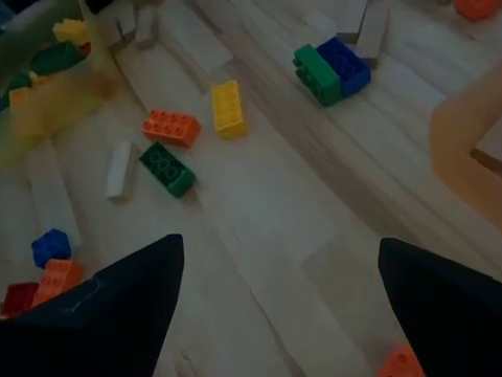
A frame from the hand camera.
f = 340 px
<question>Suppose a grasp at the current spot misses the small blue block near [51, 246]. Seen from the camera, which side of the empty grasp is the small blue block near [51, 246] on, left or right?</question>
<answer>Left.</answer>
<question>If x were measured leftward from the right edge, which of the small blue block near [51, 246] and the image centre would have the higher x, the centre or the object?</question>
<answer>The object.</answer>
